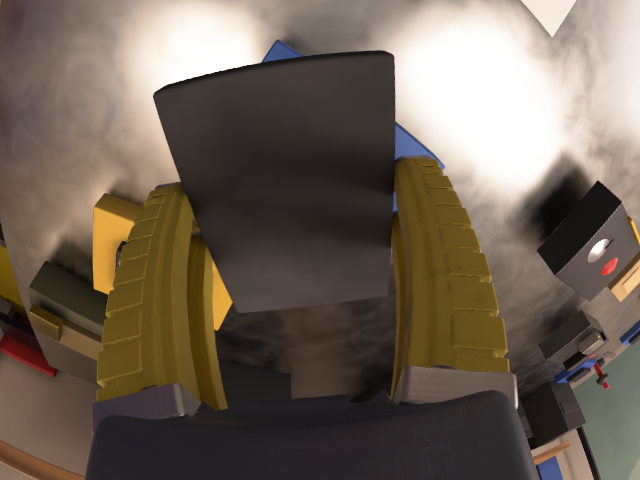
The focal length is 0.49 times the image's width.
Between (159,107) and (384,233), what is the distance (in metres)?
0.112

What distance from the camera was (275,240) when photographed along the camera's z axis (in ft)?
0.474

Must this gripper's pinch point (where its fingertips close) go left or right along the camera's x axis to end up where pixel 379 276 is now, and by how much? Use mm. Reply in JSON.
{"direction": "right", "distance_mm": 44}

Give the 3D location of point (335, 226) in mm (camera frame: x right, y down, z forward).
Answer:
(7, -6, 142)

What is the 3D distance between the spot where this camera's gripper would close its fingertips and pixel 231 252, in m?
0.037

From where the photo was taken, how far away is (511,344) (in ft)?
1.911

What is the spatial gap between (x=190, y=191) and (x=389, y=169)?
0.275 feet

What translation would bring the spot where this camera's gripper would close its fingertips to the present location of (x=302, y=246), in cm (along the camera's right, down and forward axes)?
(0.3, 1.7, 0.2)

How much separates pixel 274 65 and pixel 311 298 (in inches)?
4.78

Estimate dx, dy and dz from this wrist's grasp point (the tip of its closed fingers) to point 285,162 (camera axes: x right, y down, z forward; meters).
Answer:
(-0.002, -0.016, -0.026)

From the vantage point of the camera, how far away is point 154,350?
0.066 meters

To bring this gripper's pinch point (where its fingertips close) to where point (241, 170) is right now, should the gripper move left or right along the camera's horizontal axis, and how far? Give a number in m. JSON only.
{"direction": "left", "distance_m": 0.020}

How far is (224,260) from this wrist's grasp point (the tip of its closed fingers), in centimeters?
4.3

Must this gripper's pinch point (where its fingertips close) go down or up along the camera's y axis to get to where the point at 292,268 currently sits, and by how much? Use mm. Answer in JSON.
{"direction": "down", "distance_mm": 28}

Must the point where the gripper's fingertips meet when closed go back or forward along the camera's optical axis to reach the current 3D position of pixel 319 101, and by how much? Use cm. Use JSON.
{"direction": "back", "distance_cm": 4.1}

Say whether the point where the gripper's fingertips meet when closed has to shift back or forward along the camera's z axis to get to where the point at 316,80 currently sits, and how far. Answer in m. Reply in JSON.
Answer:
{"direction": "back", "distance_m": 0.046}

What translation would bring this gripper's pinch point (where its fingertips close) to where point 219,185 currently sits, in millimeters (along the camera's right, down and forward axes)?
(-30, -8, -22)

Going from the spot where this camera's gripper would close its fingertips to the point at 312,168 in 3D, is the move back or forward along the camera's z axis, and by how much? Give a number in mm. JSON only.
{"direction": "back", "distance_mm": 23}

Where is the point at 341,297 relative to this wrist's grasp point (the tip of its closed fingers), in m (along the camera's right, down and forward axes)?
(0.024, 0.047, 0.029)

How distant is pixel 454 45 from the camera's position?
0.707 feet
